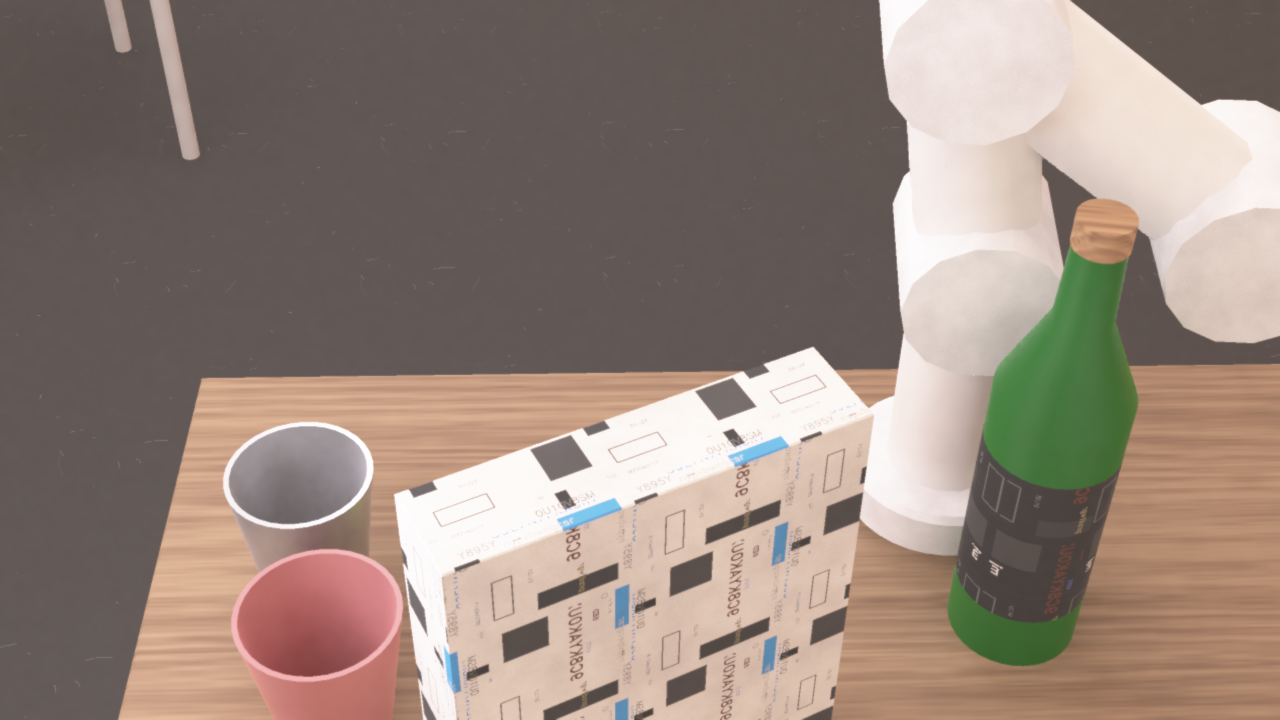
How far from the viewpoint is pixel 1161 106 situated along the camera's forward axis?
0.86 m

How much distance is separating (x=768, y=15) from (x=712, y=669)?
8.027ft

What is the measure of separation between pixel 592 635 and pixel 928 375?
32.7 centimetres

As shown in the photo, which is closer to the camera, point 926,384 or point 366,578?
point 366,578

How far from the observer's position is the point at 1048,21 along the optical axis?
2.633ft

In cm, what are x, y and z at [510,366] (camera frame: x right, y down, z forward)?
(-18.5, 0.9, 238.7)

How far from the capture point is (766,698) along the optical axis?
0.85 meters

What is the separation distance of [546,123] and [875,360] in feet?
2.55

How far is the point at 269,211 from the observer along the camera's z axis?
2.65 m

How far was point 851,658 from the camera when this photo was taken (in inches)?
38.88

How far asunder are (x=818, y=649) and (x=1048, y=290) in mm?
236

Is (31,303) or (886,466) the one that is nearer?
(886,466)

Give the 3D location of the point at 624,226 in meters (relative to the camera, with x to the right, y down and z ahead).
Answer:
(-0.024, -0.210, 2.633)

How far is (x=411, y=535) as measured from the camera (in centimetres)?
70.2

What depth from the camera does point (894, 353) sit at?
7.922 ft

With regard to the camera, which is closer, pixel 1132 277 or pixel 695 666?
pixel 695 666

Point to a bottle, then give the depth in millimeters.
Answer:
[1049,457], 871 millimeters

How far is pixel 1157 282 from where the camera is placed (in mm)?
2541
